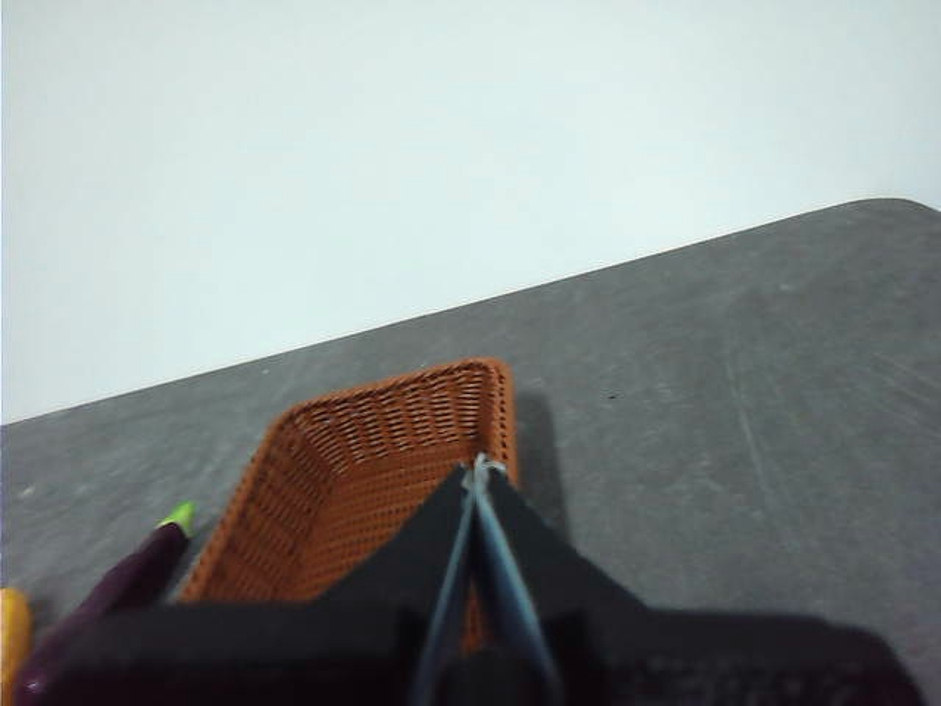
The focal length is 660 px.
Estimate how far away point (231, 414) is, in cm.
69.7
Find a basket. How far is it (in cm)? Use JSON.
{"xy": [368, 477], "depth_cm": 50.8}
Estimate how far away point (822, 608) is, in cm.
32.5
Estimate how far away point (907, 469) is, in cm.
38.6
